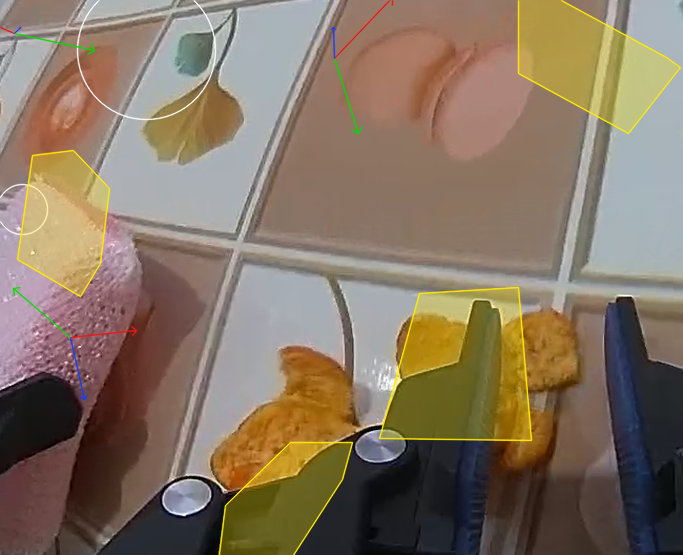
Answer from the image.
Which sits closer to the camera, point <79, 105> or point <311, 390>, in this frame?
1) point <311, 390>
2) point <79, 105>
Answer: 1
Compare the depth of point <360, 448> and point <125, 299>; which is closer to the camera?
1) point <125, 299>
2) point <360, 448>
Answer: 2
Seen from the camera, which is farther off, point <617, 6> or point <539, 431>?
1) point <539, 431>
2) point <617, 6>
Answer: 2
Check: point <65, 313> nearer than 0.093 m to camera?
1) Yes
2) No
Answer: 2
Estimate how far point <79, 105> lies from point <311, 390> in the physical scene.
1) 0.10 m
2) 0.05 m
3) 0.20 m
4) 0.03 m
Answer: 3
